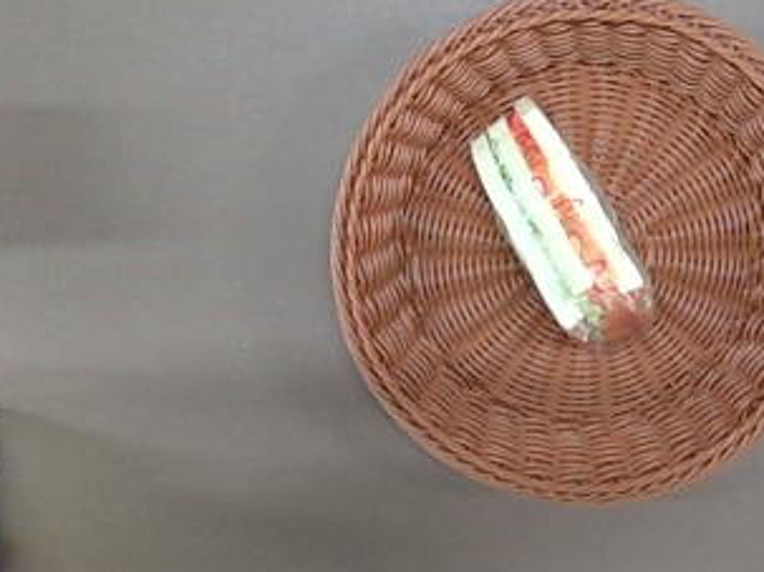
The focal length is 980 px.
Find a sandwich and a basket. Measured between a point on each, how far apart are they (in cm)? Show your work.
Sandwich: at (561, 220), depth ~ 50.9 cm
Basket: at (742, 94), depth ~ 54.9 cm
Offset in the image plane ~ 12.9 cm
Depth offset = 54.9 - 50.9 = 4.0 cm
Distance = sqrt(offset in the image plane**2 + depth offset**2) = sqrt(12.9**2 + 4.0**2) = 13.5 cm
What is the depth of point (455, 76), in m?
0.552
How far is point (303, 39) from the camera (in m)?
0.588
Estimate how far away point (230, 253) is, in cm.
61.3
